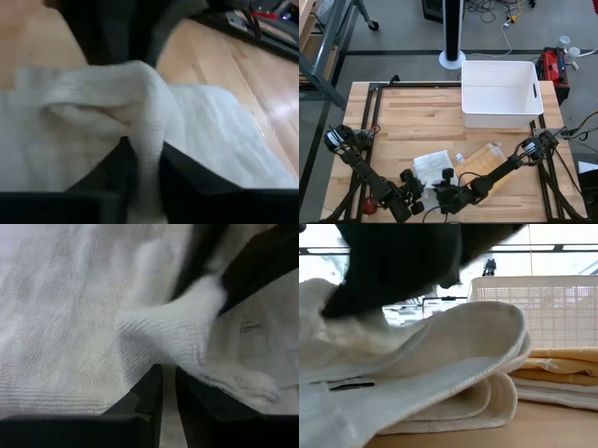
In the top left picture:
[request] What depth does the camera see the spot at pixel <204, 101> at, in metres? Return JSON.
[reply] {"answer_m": 0.207}
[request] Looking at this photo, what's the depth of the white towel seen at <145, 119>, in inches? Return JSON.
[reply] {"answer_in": 3.6}
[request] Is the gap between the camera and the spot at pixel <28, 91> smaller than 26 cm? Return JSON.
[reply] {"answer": true}
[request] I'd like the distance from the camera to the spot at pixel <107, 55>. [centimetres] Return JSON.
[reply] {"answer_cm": 10.9}
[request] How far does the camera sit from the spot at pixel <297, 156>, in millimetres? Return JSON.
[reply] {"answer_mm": 285}
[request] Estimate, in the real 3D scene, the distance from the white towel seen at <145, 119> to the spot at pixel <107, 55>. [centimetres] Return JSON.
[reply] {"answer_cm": 4.3}
